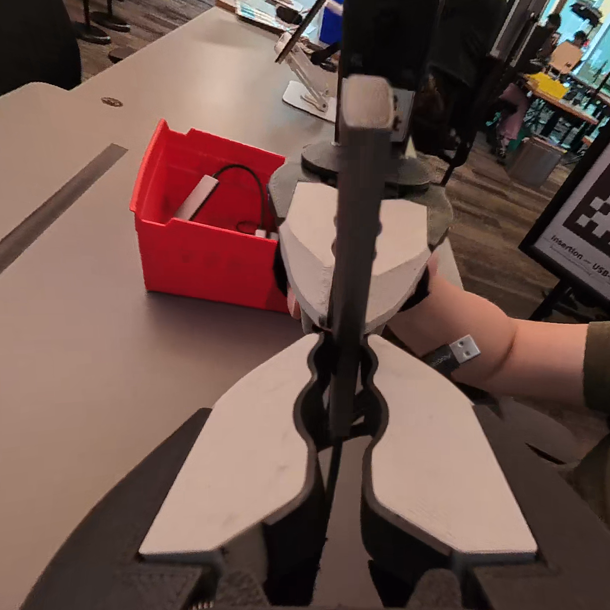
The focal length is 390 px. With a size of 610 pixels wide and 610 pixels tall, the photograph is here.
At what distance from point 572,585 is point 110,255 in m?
0.518

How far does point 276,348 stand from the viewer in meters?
0.450

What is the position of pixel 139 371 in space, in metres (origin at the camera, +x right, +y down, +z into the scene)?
(-0.150, 0.067, 0.381)

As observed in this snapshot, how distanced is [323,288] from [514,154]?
4.815 m

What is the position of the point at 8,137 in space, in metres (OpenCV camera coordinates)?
(-0.378, -0.207, 0.607)

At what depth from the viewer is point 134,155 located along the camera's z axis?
0.673 metres

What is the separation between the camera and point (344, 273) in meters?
0.103

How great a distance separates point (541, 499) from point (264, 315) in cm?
43.2

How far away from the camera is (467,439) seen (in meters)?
0.078

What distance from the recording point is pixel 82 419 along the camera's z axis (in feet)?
1.092

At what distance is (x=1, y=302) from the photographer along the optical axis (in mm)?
401

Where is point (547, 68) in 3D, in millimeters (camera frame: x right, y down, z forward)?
(2642, -2468, 4377)

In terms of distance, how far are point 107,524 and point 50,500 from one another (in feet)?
0.905

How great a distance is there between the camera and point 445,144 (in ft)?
7.147

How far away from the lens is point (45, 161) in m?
0.593

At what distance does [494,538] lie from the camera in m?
0.057

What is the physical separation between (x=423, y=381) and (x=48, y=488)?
0.305m
